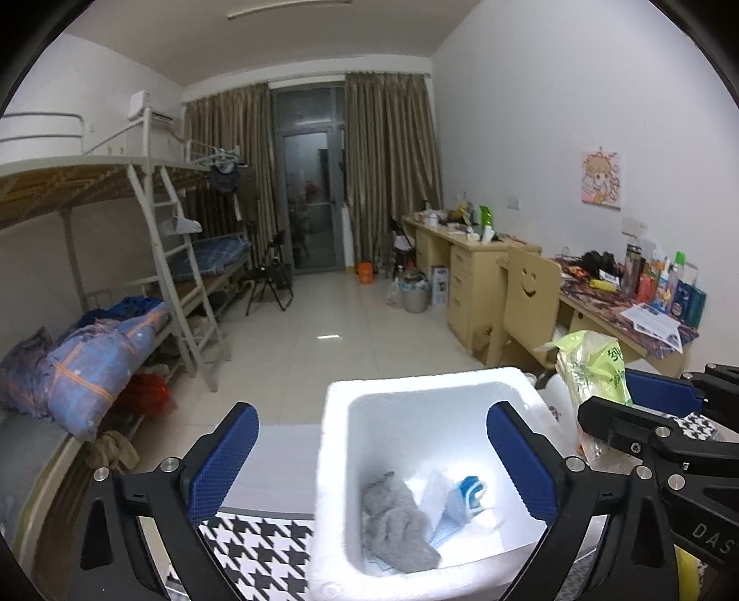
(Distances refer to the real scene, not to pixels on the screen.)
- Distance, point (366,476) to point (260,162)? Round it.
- 3.70 m
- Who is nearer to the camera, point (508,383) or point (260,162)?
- Point (508,383)
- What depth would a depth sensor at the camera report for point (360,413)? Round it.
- 0.22 m
